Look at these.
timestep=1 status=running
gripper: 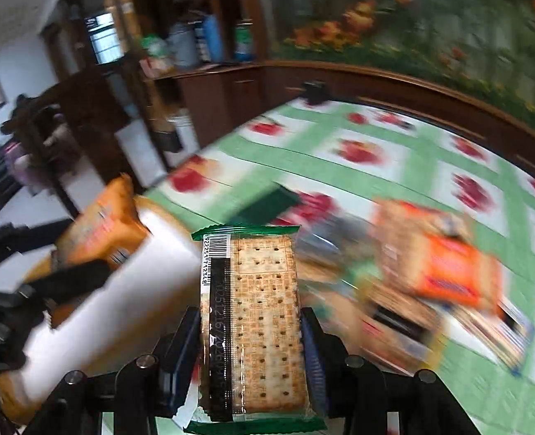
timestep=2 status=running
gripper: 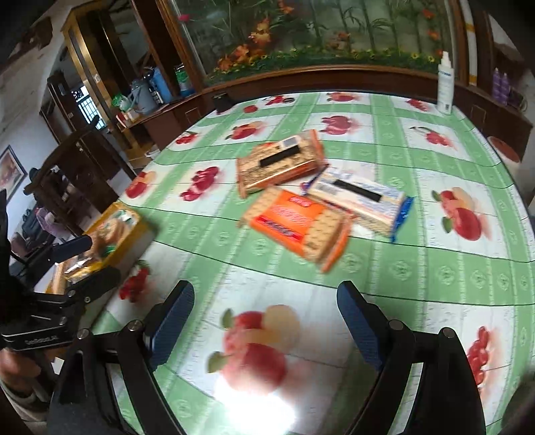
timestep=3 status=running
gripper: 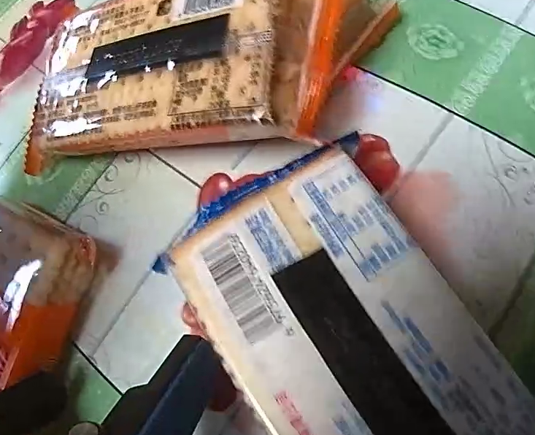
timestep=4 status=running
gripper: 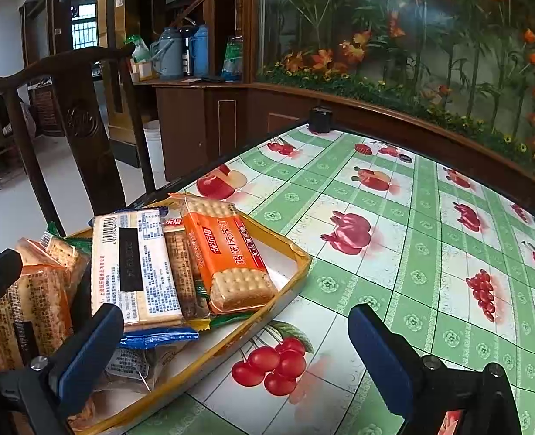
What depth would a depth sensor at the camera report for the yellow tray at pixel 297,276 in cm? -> 21 cm
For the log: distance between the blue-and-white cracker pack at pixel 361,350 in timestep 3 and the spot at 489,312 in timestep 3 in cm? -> 4 cm
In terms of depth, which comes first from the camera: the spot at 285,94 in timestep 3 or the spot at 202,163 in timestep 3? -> the spot at 285,94 in timestep 3
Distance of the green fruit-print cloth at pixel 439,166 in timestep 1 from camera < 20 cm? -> nope
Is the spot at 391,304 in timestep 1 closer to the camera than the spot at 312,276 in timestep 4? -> yep
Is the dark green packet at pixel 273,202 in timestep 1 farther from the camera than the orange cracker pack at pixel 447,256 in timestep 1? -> yep
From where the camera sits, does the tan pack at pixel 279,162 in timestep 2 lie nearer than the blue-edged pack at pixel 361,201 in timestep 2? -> nope
